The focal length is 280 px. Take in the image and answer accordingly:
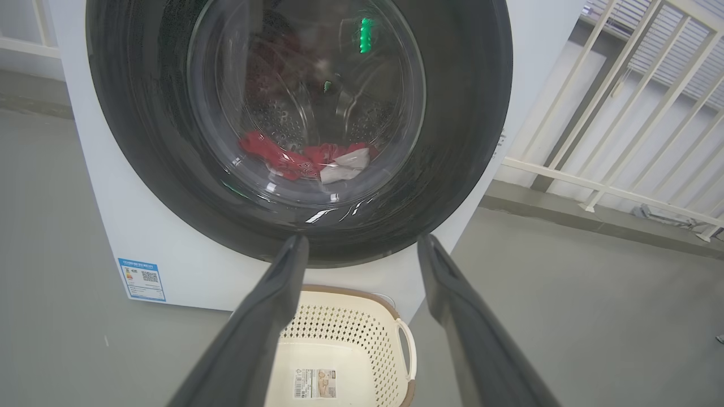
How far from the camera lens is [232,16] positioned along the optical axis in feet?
1.030

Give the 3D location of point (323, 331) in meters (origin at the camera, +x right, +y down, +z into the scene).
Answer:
(-0.076, 0.269, 0.545)

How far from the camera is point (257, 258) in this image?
0.420 meters

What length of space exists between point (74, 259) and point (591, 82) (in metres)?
1.889

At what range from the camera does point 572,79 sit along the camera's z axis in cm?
115.0

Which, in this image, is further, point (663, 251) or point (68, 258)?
point (663, 251)

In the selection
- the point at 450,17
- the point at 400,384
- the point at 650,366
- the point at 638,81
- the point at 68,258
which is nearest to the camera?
the point at 450,17

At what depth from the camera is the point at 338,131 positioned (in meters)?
0.461

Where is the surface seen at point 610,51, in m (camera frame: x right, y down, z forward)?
(1.068, -0.629, 1.117)

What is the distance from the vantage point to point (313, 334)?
542 millimetres

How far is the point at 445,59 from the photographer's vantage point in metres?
0.299

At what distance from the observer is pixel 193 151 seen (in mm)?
350

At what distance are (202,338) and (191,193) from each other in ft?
1.022

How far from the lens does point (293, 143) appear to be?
46.6 cm

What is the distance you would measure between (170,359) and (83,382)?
0.403ft

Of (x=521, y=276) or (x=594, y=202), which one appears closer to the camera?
(x=521, y=276)

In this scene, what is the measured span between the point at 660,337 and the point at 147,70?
1412mm

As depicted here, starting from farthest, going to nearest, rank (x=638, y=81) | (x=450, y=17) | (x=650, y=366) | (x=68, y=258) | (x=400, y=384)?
1. (x=638, y=81)
2. (x=650, y=366)
3. (x=68, y=258)
4. (x=400, y=384)
5. (x=450, y=17)

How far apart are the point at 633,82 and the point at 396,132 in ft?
4.776

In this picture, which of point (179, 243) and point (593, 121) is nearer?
point (179, 243)

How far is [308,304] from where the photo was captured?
516mm

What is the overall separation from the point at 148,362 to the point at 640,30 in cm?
185.1

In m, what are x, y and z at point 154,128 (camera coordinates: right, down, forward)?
(-0.250, -0.082, 0.320)
